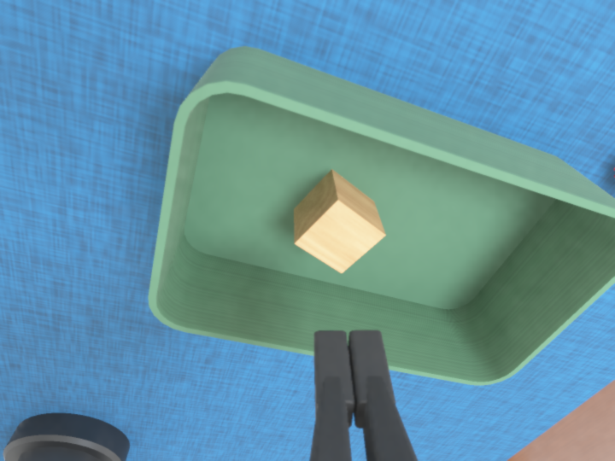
(1) Tell me which of the block at pixel (336, 222) and the bin at pixel (445, 225) sits nearer to the lens.
Solution: block
(2) Please determine how far apart the bin at pixel (445, 225) and the block at pixel (336, 222) are. Use cm. Number only.
Solution: 7
(3) Can you measure the surface at (69, 120) to the surface at (594, 275), in cm? Number only.
Solution: 24
